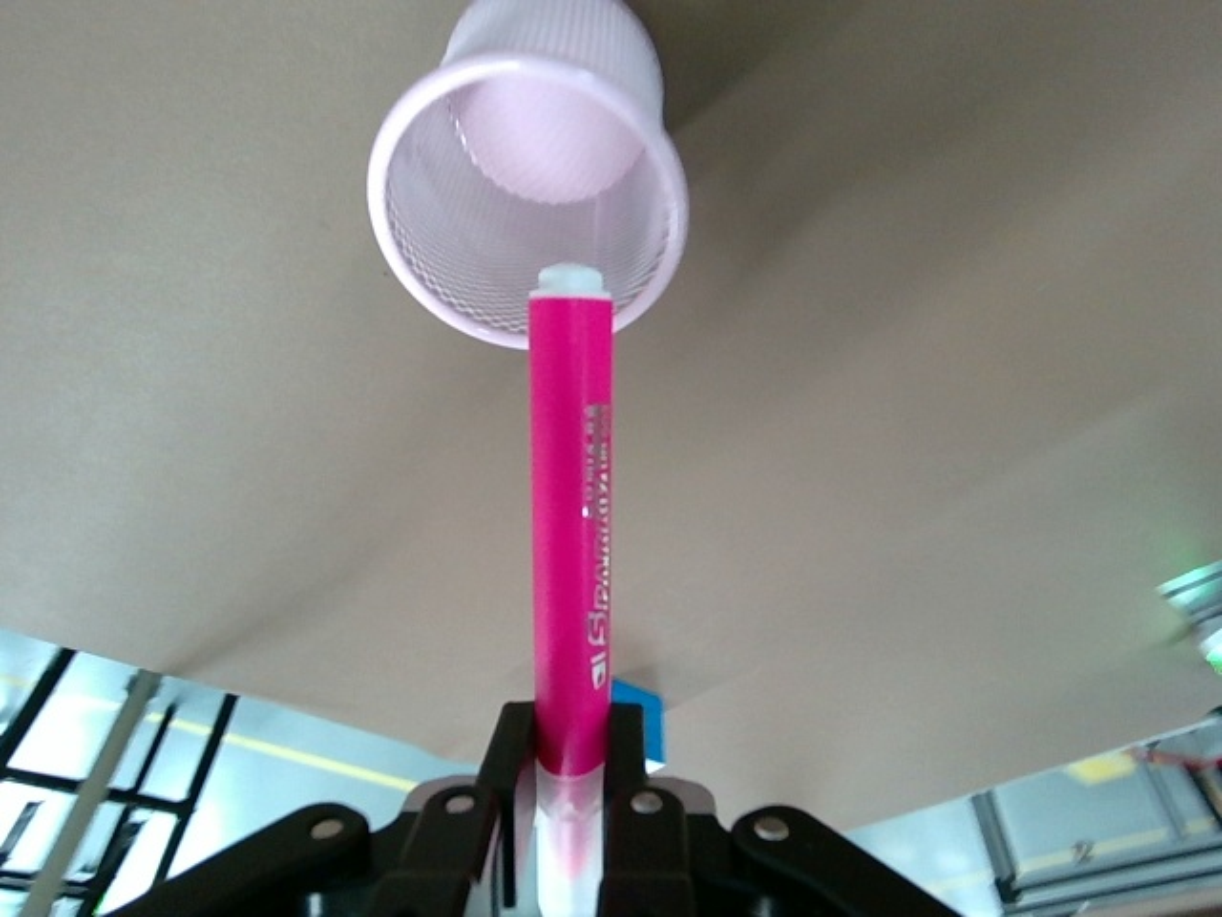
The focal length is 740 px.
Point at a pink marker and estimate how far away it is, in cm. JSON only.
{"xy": [569, 304], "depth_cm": 12.3}
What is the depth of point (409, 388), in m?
0.378
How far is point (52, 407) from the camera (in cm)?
38.6
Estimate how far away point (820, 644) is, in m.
0.568
